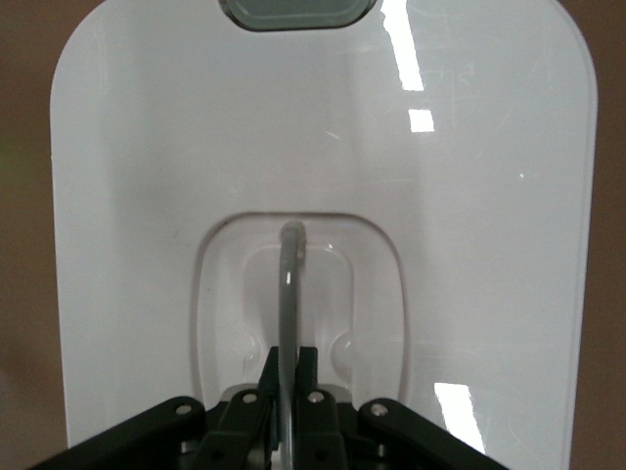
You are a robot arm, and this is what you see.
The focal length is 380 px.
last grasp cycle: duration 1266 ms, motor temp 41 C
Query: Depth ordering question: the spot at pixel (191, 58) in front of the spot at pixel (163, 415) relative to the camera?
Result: No
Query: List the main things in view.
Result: White glossy panel, grey rod, black gripper, brown surface
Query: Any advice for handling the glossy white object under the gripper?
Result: Grip gently, avoid scratching it
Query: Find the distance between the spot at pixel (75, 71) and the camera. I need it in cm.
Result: 15.9 cm
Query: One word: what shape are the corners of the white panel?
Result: Rounded
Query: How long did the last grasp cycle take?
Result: The last grasp cycle took 1266 ms.
